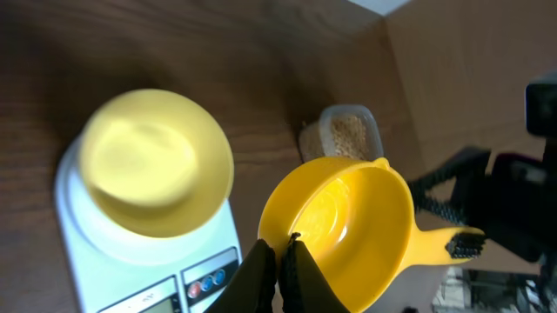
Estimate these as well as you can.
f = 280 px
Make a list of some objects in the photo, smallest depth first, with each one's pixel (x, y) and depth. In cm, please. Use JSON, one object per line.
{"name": "white kitchen scale", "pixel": [115, 269], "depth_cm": 23.2}
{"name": "yellow bowl", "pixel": [157, 163], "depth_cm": 25.9}
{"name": "clear plastic container", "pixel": [352, 131], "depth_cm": 49.7}

